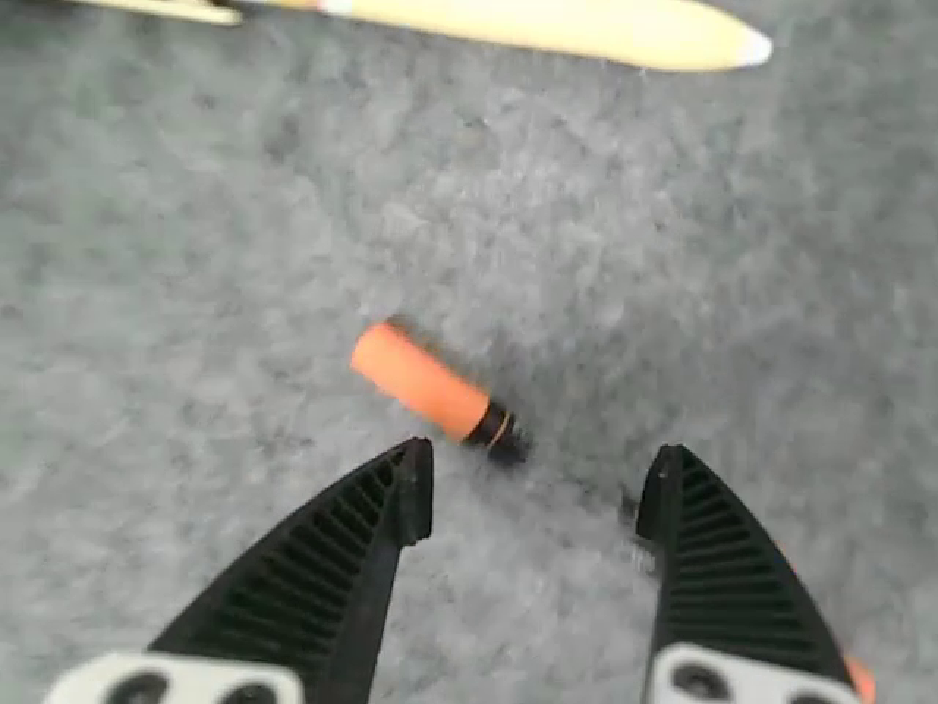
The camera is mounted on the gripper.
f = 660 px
* **true width of the orange stick located at (427, 385):** 10 mm
* **lens-to-yellow pen located at (513, 22) distance:** 109 mm
